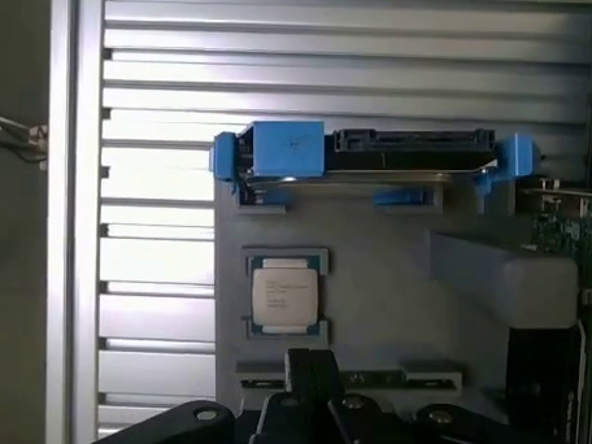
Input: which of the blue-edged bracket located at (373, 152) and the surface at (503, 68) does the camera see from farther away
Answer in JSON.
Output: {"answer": "surface at (503, 68)"}
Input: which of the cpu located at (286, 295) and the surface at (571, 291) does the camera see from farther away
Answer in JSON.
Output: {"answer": "cpu located at (286, 295)"}
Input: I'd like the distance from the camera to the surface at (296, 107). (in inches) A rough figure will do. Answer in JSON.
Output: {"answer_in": 14}
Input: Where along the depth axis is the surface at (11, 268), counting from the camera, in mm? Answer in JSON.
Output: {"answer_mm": 1139}
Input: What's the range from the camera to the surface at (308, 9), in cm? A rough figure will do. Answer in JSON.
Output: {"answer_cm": 34}
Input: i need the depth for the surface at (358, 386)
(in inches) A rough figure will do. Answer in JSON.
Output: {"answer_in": 13}
